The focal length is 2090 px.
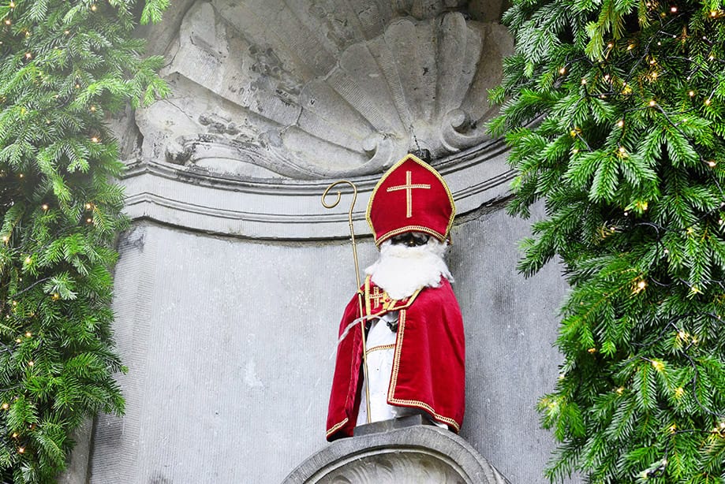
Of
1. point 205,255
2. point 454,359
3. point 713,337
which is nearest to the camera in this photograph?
point 713,337

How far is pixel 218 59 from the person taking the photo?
34.1ft

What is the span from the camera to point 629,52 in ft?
22.1

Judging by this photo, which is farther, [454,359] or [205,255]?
[205,255]

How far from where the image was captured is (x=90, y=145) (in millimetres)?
8844

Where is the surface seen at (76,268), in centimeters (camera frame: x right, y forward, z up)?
(-115, 843, -11)

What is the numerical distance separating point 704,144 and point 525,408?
2.53m

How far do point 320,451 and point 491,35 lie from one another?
10.7ft

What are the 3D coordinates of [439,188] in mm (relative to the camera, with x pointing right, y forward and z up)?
(324, 8836, 226)

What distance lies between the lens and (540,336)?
8.53 meters

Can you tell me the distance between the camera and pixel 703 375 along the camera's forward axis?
5.52 metres

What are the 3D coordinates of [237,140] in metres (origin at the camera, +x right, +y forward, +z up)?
(-0.62, 10.36, 0.50)

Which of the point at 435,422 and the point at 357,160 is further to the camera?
the point at 357,160

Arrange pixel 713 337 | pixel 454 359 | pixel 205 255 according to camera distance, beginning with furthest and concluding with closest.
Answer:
pixel 205 255 → pixel 454 359 → pixel 713 337

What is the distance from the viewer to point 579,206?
6410mm

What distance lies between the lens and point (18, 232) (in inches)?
336

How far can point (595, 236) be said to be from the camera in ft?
20.7

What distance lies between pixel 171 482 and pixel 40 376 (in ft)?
3.29

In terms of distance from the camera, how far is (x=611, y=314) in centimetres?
588

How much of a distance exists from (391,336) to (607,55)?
184 cm

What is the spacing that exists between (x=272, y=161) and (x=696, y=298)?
15.4 ft

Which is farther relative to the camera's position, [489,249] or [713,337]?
[489,249]

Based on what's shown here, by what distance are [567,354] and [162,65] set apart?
470cm
